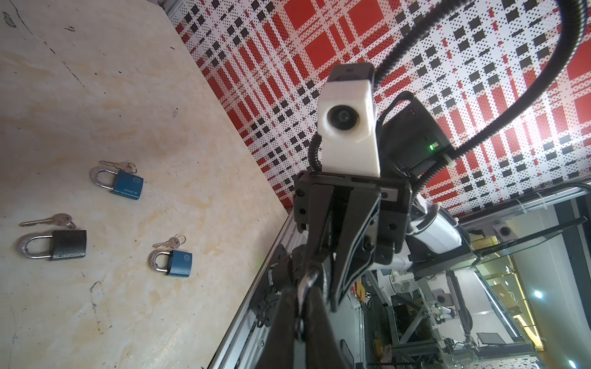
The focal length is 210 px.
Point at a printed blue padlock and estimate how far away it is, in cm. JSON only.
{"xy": [128, 183], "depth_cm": 32.6}
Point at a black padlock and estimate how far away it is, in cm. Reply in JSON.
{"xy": [68, 241], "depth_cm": 24.9}
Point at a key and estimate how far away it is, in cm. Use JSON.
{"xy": [173, 242], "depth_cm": 36.1}
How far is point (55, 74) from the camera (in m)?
0.314
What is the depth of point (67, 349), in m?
0.224
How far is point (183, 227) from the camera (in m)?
0.390
